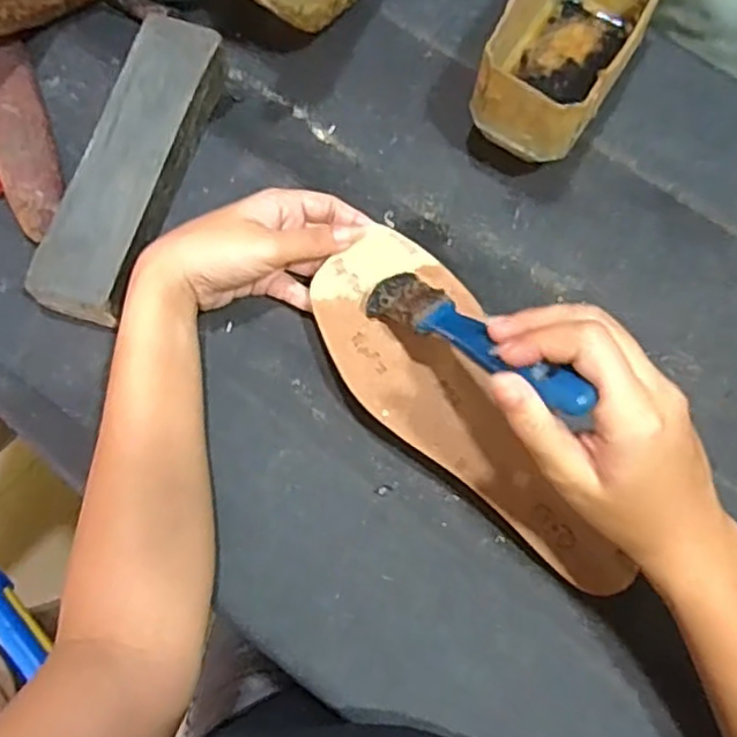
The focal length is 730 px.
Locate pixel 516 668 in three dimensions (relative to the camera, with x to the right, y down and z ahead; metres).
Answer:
(0.079, 0.160, 0.388)

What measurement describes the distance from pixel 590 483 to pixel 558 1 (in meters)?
0.35

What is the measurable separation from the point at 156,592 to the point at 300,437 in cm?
12.0

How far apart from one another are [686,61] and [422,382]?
294 mm

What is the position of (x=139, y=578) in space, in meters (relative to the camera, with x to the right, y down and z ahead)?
(-0.110, 0.101, 0.350)

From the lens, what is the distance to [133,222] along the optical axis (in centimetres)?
42.2

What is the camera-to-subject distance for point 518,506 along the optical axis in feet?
1.28

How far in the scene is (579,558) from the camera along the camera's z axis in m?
0.39

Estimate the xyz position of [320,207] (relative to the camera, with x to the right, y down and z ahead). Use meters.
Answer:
(-0.028, -0.096, 0.432)

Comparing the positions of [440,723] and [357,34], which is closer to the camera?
[440,723]

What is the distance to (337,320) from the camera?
16.24 inches

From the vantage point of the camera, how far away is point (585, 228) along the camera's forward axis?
483mm

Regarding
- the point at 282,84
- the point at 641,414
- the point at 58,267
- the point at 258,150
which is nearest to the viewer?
the point at 641,414

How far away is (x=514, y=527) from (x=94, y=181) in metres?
0.31

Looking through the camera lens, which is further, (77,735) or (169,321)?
(169,321)

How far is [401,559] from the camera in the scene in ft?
1.32

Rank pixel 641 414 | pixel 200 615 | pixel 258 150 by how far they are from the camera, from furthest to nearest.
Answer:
pixel 258 150
pixel 200 615
pixel 641 414

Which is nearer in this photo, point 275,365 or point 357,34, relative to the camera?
point 275,365

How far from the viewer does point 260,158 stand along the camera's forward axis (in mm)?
476

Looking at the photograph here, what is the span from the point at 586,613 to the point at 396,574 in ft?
0.35

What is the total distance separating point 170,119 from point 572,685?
0.40 metres

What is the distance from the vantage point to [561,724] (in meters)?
0.38

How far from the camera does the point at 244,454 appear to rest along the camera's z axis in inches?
16.65
